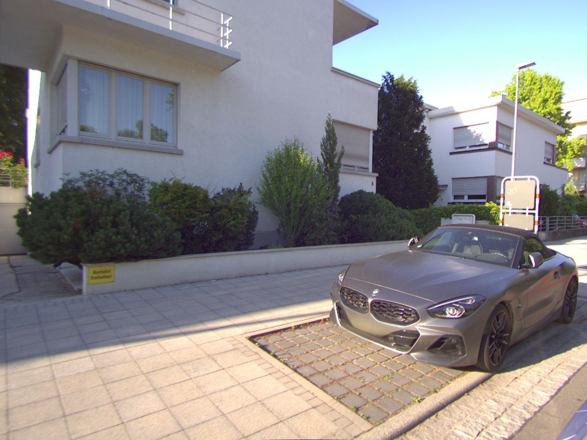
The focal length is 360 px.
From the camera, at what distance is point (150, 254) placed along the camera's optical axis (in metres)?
5.89

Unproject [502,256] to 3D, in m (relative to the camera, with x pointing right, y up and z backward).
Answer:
(2.50, -0.42, -4.26)

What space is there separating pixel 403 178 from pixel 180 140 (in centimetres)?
1159

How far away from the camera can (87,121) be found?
8420 mm

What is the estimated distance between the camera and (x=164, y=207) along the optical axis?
7.16 m

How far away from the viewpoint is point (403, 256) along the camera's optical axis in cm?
436

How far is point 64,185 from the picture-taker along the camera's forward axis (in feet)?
20.2

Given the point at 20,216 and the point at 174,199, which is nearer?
the point at 20,216

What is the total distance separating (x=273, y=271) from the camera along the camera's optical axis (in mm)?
7287

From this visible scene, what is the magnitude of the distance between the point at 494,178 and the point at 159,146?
18966 millimetres

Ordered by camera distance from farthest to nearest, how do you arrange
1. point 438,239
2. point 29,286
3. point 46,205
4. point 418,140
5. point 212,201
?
point 418,140 → point 212,201 → point 29,286 → point 46,205 → point 438,239

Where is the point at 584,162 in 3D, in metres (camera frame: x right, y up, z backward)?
(35.10, 6.68, -42.37)

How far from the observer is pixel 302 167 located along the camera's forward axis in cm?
925

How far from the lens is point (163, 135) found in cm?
944

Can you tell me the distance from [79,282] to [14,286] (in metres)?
1.11

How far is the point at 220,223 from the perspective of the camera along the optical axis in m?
7.98

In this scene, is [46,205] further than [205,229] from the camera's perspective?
No

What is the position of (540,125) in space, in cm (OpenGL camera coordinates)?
(1727, 637, -2461)

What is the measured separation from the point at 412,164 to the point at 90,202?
14.8m

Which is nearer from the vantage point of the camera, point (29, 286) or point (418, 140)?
point (29, 286)

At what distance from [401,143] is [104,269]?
14.9m

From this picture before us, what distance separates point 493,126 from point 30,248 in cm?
2225

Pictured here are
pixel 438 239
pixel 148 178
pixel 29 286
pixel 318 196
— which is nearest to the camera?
pixel 438 239
